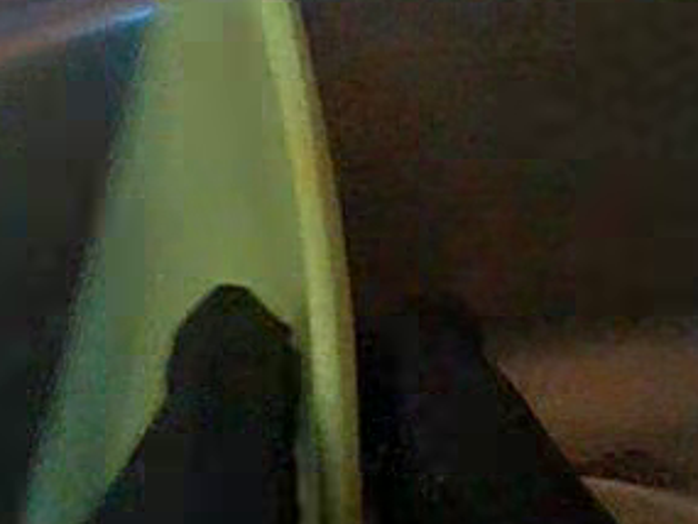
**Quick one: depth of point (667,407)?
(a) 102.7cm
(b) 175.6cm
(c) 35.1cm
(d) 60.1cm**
(c) 35.1cm

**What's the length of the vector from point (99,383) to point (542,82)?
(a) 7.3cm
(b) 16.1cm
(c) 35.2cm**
(b) 16.1cm

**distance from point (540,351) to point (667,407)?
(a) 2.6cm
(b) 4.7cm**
(b) 4.7cm

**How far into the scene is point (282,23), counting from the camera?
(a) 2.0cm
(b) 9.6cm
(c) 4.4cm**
(b) 9.6cm

